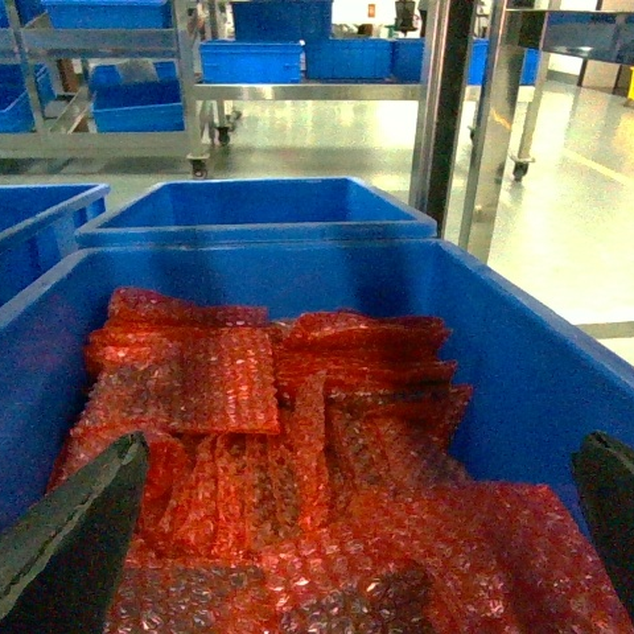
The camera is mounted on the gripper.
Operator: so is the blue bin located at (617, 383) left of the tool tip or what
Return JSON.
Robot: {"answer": false}
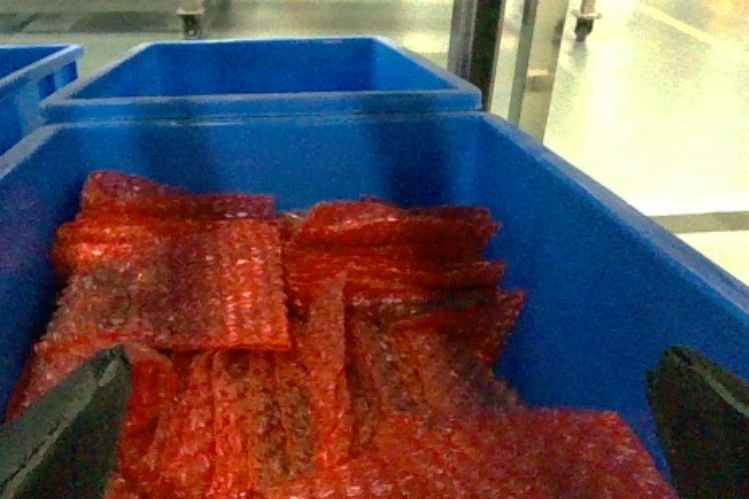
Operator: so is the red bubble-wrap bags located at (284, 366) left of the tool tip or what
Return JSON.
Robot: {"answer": true}
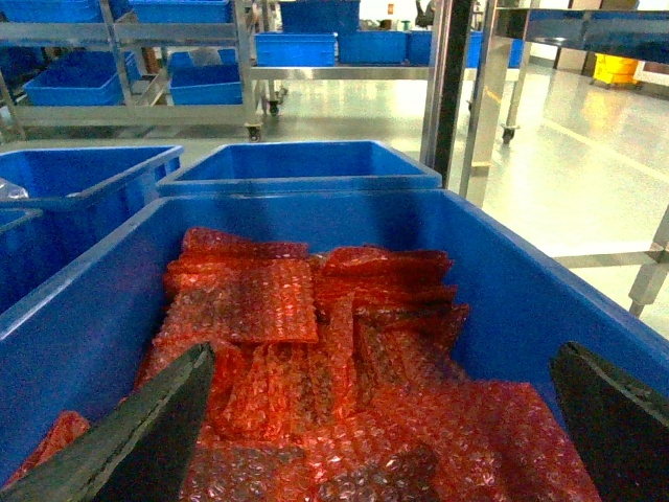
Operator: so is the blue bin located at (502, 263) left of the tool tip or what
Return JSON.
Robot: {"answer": false}
